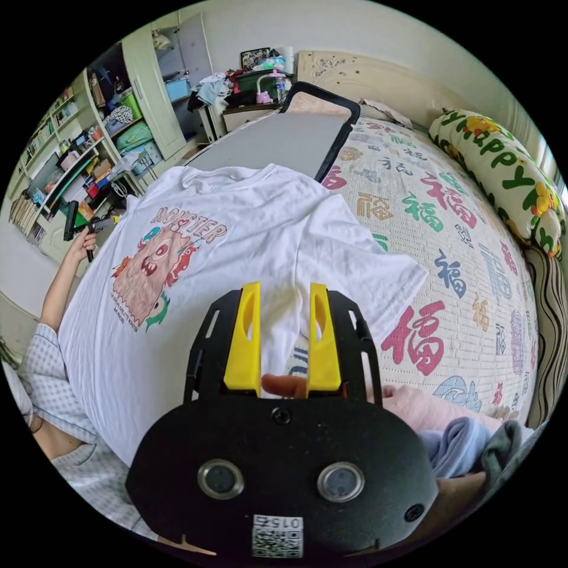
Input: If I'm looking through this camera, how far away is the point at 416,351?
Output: 21.8 centimetres
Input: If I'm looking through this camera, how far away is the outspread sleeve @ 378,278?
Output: 27.5 centimetres
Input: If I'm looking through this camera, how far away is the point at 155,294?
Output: 27.9 centimetres
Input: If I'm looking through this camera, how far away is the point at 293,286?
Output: 27.8 centimetres
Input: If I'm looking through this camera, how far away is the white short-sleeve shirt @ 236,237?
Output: 31.9 centimetres
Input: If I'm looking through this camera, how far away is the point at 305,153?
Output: 47.8 centimetres
